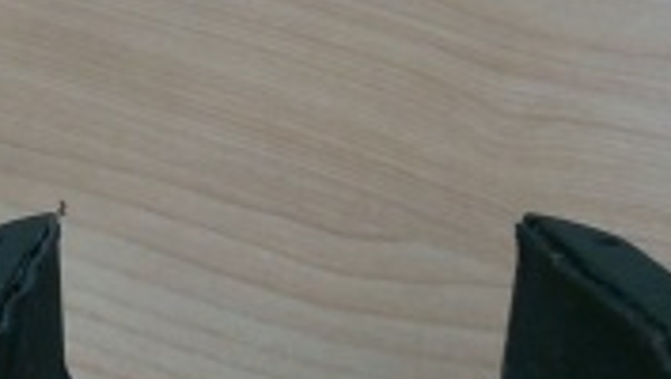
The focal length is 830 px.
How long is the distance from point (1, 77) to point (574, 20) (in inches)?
6.02

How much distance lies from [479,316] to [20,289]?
10.6cm

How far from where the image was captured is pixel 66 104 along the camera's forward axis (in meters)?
0.19

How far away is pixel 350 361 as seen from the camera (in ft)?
0.52

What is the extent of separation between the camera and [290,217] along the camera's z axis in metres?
0.18

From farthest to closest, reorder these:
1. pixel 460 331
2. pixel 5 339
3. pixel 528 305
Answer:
pixel 460 331
pixel 528 305
pixel 5 339

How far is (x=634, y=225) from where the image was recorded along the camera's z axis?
0.19m

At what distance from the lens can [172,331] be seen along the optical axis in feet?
0.51

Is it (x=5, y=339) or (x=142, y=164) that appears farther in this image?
(x=142, y=164)

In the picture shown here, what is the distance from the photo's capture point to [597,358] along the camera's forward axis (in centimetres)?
8.6

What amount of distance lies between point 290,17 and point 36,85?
0.07 meters

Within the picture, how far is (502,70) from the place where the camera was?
0.22m

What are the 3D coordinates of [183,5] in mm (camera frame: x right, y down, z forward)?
(-42, -50, 224)

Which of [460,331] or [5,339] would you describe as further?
[460,331]

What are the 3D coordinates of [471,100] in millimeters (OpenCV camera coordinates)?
(33, -22, 211)

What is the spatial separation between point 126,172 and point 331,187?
46 mm

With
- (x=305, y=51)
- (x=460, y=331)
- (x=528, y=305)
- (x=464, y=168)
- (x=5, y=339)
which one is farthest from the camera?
(x=305, y=51)

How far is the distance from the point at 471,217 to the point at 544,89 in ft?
0.16

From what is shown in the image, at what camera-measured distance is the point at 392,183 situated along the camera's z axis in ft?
0.62

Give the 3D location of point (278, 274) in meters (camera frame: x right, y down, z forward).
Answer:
(-0.012, 0.017, 0.168)

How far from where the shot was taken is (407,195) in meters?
0.19
